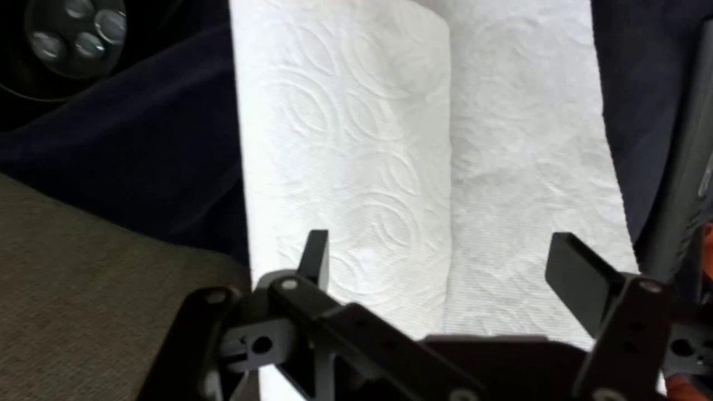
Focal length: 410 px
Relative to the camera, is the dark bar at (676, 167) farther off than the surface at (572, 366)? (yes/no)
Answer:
yes
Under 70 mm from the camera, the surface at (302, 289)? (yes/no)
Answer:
no
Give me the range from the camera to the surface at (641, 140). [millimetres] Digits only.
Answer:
258
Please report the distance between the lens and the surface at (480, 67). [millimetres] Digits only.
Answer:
233
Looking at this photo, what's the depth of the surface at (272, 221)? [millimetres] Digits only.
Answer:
213
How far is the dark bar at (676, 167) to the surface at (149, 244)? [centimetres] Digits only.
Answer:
36.4
